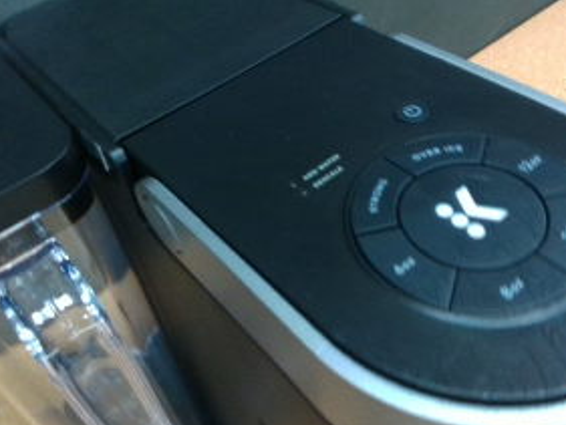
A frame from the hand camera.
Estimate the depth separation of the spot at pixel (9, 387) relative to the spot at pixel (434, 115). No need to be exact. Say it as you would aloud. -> six centimetres
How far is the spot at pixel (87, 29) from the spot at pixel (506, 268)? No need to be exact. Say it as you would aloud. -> twenty-one centimetres
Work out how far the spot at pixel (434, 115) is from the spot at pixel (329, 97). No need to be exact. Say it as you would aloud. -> four centimetres
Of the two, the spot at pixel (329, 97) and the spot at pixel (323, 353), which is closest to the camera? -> the spot at pixel (323, 353)
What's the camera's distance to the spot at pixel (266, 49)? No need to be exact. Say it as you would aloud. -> twenty-five centimetres
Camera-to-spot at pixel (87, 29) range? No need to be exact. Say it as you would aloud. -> twenty-eight centimetres
